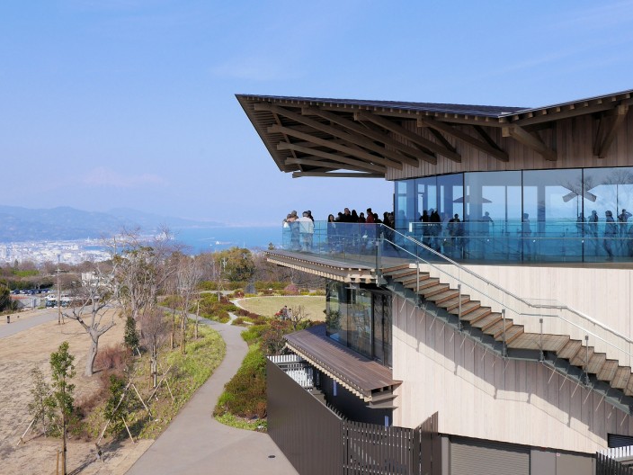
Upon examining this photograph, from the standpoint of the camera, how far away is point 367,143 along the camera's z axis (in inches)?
674

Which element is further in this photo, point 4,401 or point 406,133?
point 4,401

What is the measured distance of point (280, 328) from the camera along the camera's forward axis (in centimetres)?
2997

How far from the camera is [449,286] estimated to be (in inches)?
525

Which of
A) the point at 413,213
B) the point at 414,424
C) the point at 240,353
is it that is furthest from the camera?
the point at 240,353

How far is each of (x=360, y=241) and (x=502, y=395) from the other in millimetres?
4876

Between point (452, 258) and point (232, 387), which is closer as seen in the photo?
point (452, 258)

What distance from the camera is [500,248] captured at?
13.8 m

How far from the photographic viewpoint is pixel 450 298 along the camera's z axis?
1278cm

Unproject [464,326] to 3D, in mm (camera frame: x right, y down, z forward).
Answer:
(3119, 1867, 12128)

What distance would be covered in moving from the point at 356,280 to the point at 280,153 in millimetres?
11942

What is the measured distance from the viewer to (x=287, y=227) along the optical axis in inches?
800

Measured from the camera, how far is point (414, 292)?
42.3 ft

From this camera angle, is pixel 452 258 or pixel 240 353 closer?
pixel 452 258

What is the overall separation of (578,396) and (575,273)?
263cm

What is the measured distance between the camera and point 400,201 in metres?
18.6

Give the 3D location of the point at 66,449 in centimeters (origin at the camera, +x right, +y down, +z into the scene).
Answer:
(-884, 750, 2040)

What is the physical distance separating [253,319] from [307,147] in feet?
91.7

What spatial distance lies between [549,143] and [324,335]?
11.0 meters

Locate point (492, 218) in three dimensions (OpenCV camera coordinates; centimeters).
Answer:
(453, -50, 1481)

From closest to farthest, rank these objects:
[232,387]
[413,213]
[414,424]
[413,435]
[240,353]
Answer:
[413,435] < [414,424] < [413,213] < [232,387] < [240,353]

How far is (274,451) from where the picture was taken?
1855 centimetres

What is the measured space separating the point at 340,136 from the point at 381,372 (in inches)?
271
